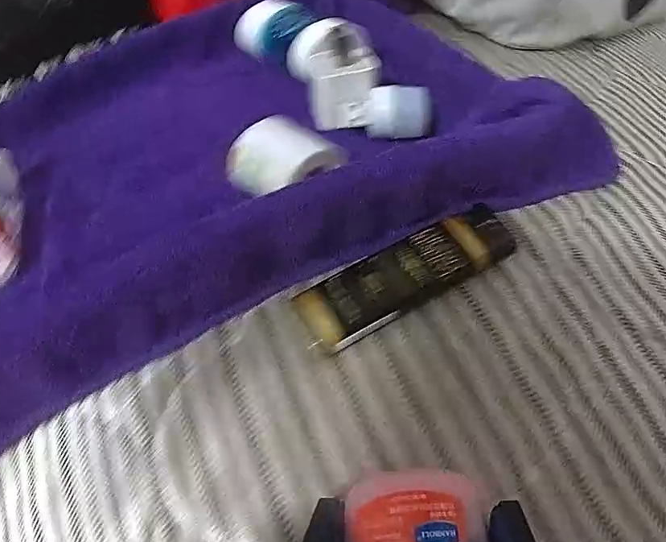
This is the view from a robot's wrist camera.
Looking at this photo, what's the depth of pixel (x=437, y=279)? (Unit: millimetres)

The camera is 155 mm from pixel (x=437, y=279).

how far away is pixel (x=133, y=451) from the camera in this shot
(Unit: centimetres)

Depth: 13.7 cm.

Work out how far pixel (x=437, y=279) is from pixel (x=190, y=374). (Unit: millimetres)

Best guess: 84 mm.

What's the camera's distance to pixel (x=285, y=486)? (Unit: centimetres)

Maybe 12.5 cm.

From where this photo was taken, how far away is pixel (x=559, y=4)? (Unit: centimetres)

25.1 cm or so.

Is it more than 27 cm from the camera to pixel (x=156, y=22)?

yes

